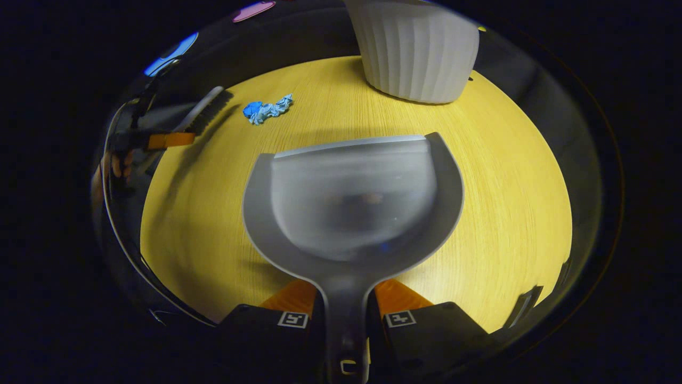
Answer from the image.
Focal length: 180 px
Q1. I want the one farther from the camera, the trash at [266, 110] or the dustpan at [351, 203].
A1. The trash.

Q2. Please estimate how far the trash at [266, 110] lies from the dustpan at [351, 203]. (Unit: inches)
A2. 8.8 in.

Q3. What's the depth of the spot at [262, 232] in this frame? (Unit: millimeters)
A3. 139 mm.

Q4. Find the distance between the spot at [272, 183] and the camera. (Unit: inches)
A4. 7.0 in.

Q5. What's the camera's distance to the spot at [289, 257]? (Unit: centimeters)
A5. 12.9 cm.

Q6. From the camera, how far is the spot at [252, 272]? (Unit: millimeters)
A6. 155 mm.

